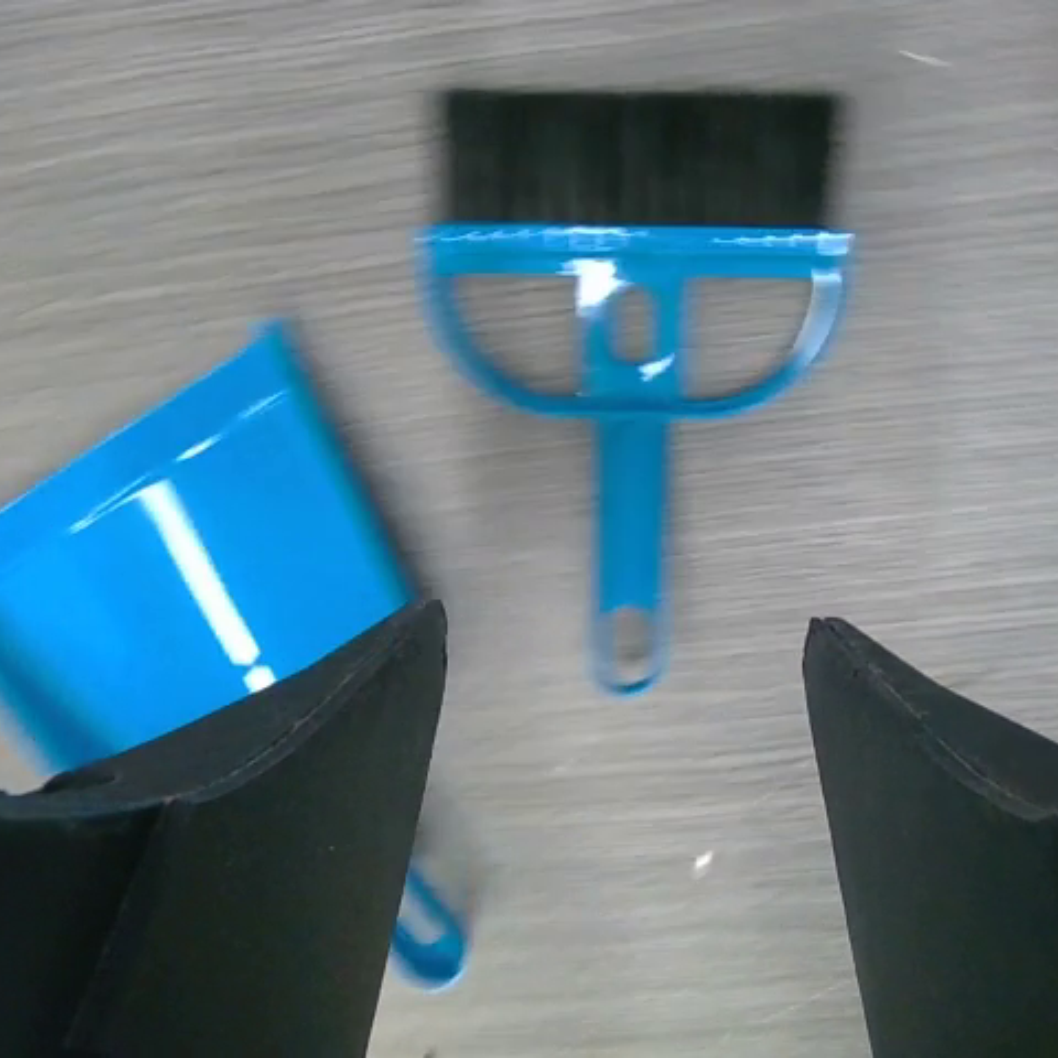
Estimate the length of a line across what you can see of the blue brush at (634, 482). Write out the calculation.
Actual size: about 16.0 cm
Edges: (632, 693), (638, 93)
Apparent size = sqrt((638 - 632)^2 + (693 - 93)^2) = 600 px
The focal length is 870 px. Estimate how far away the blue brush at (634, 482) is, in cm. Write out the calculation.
Distance from the camera = focal length * actual size / apparent size = 870 * 16.0 / 600 = 23.2 cm
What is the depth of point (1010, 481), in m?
0.234
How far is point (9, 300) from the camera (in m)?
0.231
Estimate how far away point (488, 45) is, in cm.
21.2
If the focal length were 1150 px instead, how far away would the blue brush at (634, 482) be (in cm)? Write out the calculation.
Distance from the camera = focal length * actual size / apparent size = 1150 * 16.0 / 600 = 30.7 cm
